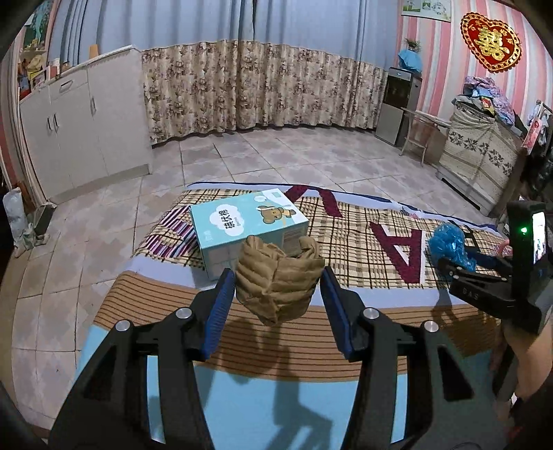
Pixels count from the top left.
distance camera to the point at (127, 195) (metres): 1.12
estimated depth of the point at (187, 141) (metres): 1.83
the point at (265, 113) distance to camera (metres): 2.05
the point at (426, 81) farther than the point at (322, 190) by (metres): 1.43
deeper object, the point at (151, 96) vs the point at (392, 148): point at (392, 148)
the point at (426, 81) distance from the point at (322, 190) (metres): 2.88
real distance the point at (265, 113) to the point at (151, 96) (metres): 1.18
